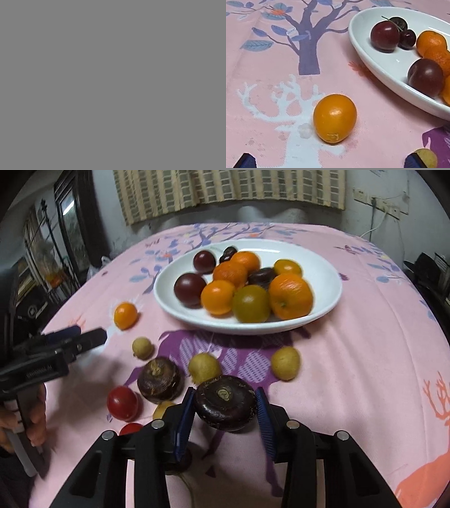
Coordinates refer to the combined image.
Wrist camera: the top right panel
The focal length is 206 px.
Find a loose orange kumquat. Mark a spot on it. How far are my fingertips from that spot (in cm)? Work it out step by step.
Where the fingertips would meet: at (329, 155), depth ≈ 13.1 cm
Loose orange kumquat: at (334, 118), depth ≈ 15.4 cm
Ahead = object depth - fingertip depth = 15.4 - 13.1 = 2.3 cm
Right of the fingertips ≈ 0.4 cm
Down from the fingertips ≈ -2.2 cm
Distance = √(ahead² + right² + down²) = √(2.3² + 0.4² + (-2.2)²) = 3.2 cm
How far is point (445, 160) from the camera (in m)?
0.159
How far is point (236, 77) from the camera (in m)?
0.206
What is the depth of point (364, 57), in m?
0.196
